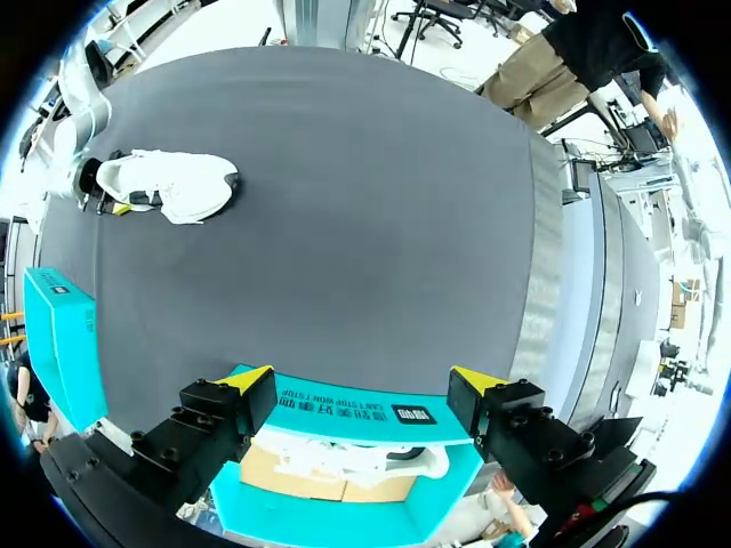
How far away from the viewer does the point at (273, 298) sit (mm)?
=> 335
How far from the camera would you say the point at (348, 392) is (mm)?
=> 334
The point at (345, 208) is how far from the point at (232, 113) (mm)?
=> 296
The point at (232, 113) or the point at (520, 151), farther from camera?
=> point at (520, 151)
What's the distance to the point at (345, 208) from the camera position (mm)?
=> 351
